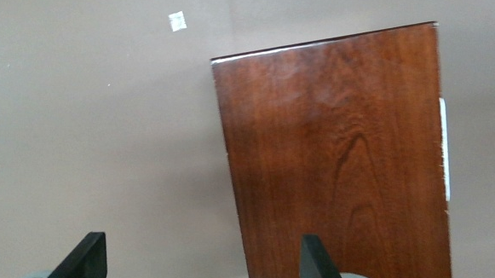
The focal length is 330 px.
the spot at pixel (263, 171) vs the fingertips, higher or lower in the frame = higher
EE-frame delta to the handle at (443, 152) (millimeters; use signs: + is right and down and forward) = (269, -1, 225)
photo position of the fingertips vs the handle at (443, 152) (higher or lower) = lower
